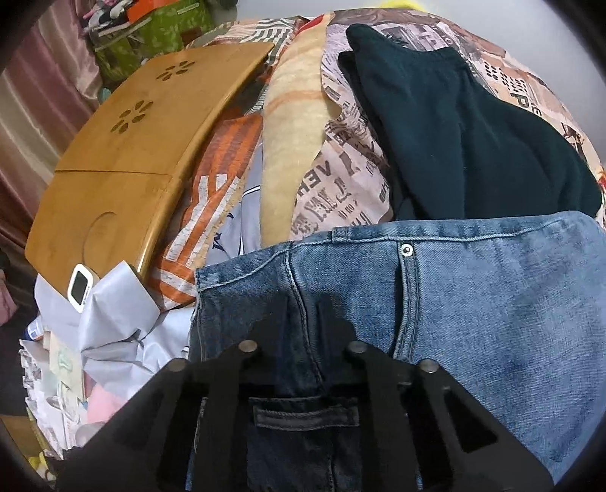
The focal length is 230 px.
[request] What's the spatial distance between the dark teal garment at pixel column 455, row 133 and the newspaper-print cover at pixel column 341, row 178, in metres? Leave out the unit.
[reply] 0.126
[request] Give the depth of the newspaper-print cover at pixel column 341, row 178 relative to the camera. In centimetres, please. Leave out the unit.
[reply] 16.2
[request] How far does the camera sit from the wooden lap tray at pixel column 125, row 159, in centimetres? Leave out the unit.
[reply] 20.8
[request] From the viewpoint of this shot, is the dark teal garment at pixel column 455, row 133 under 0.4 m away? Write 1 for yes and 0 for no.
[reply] 1
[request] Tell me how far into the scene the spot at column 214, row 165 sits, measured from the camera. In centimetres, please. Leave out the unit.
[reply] 24.0
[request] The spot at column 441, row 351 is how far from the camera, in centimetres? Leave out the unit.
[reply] 9.7
